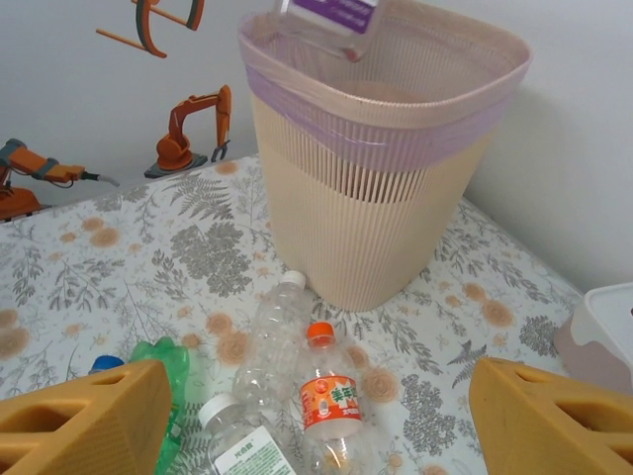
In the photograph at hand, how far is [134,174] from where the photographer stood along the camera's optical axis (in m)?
0.738

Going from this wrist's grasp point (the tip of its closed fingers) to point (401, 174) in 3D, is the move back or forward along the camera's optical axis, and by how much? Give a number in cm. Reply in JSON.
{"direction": "forward", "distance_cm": 24.2}

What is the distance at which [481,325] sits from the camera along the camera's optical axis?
0.503 meters

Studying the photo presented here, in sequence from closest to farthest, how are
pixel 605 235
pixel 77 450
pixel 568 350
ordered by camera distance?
pixel 77 450
pixel 568 350
pixel 605 235

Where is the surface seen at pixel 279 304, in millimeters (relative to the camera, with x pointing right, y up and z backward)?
(-43, -76, -438)

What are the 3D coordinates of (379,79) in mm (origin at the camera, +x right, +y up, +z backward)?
(85, 216, -535)

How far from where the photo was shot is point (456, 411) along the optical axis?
1.392ft

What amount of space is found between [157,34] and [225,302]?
1.423ft

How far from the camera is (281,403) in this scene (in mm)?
396

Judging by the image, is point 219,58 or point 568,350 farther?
point 219,58

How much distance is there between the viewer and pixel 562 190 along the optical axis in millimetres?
573

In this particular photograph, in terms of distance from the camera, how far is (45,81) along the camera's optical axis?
0.569 meters

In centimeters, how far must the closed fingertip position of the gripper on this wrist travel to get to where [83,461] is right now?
4.9

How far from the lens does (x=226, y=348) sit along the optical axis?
465 mm

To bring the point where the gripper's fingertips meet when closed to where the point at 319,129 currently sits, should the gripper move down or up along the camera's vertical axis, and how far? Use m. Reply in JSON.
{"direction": "up", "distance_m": 0.125}

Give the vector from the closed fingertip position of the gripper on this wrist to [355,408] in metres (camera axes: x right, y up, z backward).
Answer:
(0.036, -0.130, -0.279)

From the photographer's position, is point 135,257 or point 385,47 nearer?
point 385,47

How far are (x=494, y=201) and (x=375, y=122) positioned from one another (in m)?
0.481

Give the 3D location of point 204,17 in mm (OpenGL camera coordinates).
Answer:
(-183, 353, -623)

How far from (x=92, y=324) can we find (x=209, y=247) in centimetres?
17.9

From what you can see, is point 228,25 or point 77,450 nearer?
point 77,450

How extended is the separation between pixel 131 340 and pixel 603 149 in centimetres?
64.8

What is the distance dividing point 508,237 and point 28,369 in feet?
2.246

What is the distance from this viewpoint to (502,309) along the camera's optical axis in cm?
52.2

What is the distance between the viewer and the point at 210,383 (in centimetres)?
43.5

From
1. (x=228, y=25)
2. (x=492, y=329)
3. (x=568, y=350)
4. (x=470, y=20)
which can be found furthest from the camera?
(x=228, y=25)

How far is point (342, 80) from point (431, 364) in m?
0.384
